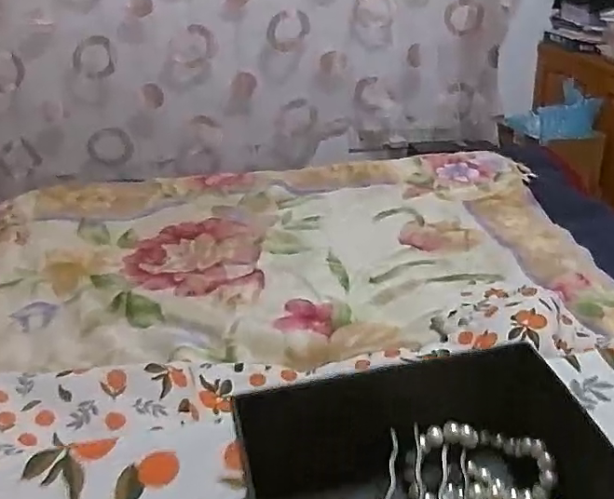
How far off is the black open box @ (334, 428) from whoever took this picture? Tell me briefly.
=> 0.220 m from the camera.
Tell me how far into the scene the floral quilt @ (237, 270) sits, measured from the camera. Answer in a sentence.
=> The depth is 0.972 m.
Can you see whether the point at (582, 479) or the point at (409, 112) is farther from the camera? Answer in a sentence.
=> The point at (409, 112) is farther.
From the camera's point of view, is the point at (191, 315) or the point at (391, 48) farther away? Answer in a sentence.
=> I think the point at (391, 48).
Tell me if the point at (247, 270) is nearer to the camera than 0.4 m.
=> no
Check: the point at (427, 95) nearer than 1 m to camera?
=> no
